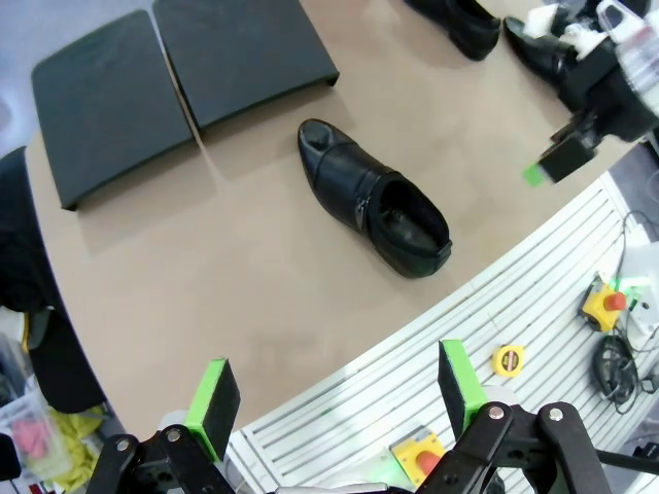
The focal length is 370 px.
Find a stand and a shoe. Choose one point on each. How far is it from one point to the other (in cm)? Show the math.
Stand: pixel (237, 60), depth ≈ 46.7 cm
Shoe: pixel (376, 201), depth ≈ 44.4 cm
Difference across the image ≈ 27.9 cm
Depth difference = 46.7 - 44.4 = 2.3 cm
Straight-line distance = √(difference across the image² + depth difference²) = √(27.9² + 2.3²) = 28.0 cm
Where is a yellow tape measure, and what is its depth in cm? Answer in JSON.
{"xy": [508, 361], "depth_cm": 62.5}
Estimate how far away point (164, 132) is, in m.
0.445
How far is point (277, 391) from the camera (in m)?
0.462
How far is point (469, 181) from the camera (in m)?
0.554
